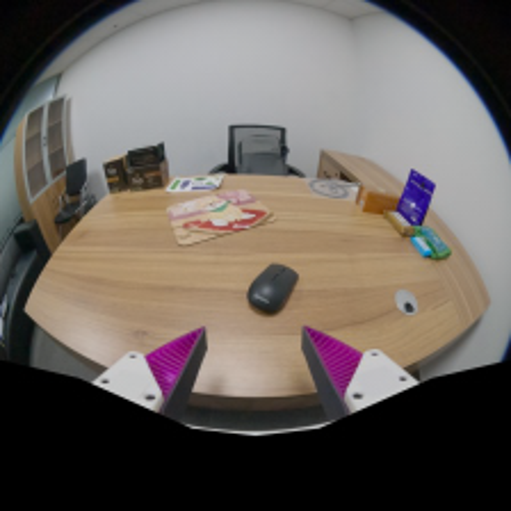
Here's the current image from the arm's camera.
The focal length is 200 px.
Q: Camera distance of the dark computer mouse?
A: 30.6 cm.
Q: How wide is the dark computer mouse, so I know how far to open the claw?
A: 5.5 cm.
